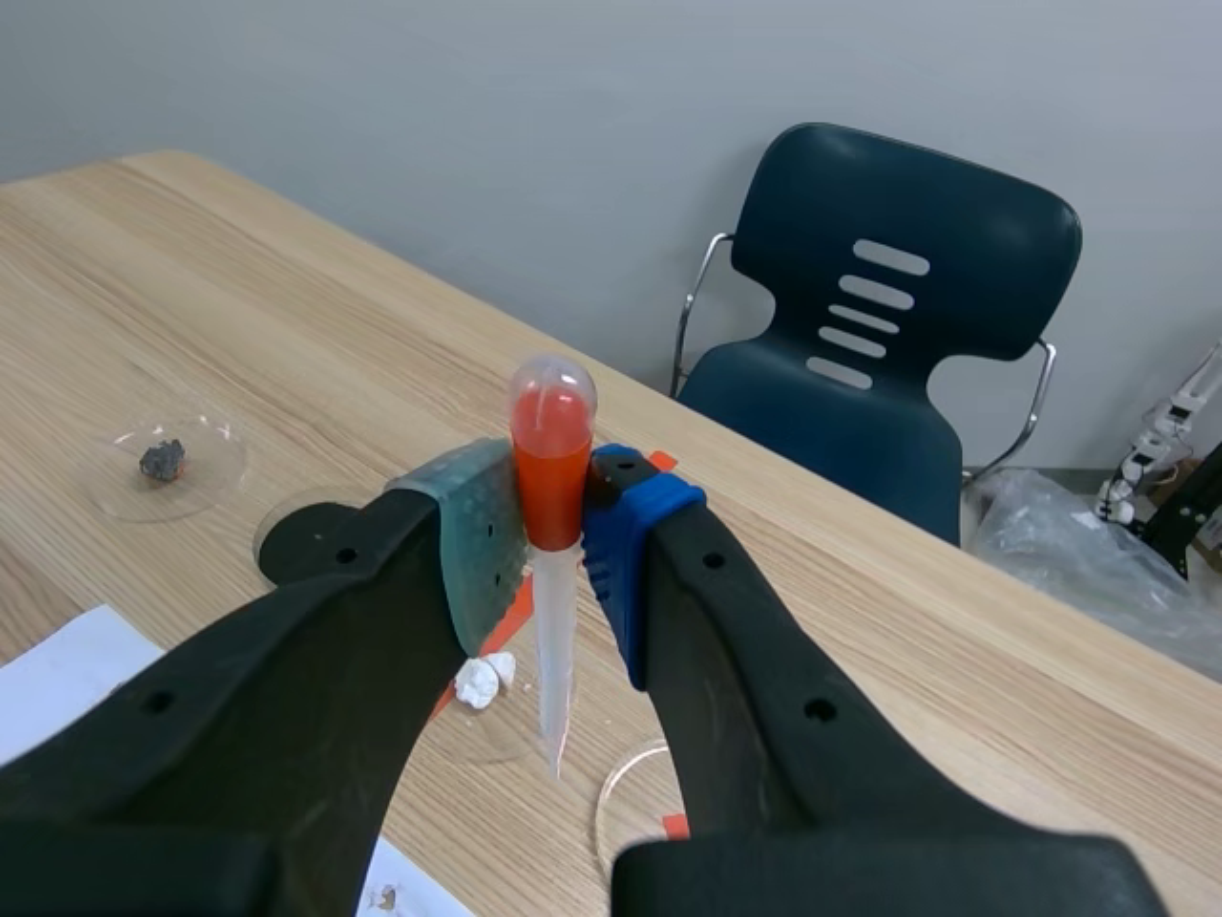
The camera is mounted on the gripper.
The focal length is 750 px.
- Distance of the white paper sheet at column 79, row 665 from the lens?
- 374 mm
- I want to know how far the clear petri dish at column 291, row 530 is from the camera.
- 457 mm
